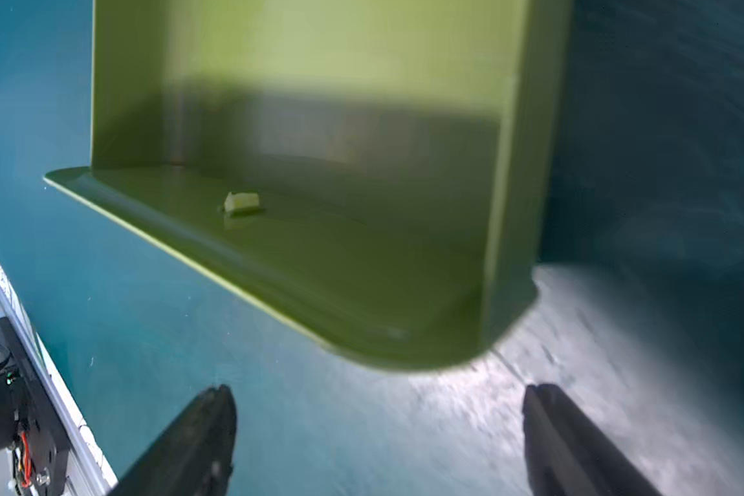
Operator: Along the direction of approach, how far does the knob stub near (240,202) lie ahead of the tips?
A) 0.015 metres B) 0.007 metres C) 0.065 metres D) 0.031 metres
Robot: C)
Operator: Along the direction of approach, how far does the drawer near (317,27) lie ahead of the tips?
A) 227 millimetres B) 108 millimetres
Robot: B)
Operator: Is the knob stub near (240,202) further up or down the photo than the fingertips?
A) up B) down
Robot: A)
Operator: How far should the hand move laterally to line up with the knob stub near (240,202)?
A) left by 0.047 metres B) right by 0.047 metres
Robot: A)
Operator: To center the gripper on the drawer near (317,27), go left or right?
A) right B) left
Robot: B)
